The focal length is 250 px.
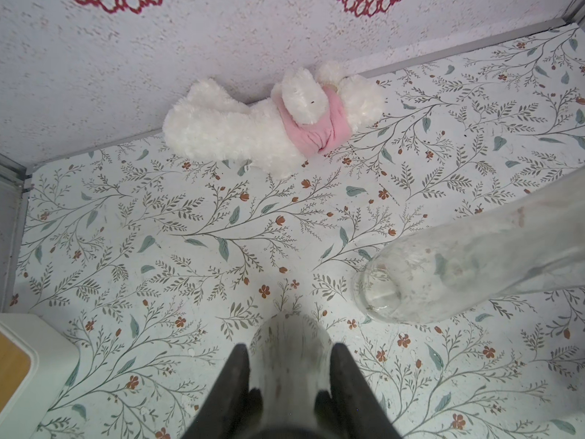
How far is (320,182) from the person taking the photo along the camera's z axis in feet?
1.32

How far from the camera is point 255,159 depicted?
0.36 m

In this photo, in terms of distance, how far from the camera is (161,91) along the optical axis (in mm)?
440

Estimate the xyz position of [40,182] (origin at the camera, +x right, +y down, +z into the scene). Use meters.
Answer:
(-0.466, -0.064, 0.456)

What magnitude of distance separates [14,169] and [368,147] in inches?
26.48

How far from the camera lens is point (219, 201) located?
1.343ft

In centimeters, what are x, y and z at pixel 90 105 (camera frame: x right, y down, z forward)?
(-35.0, -18.5, 42.4)

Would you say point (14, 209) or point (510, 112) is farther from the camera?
point (14, 209)

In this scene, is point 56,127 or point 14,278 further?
point 56,127

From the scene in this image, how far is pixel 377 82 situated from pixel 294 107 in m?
0.27

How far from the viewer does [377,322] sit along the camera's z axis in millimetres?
326

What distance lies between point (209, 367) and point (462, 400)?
1.031ft

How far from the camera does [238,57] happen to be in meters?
0.42

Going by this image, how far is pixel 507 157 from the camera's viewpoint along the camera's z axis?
0.39m

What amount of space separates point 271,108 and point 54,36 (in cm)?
30.6

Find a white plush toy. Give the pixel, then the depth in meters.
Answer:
(263, 125), 0.328 meters

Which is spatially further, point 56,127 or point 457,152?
point 56,127

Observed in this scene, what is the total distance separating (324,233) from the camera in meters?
0.37
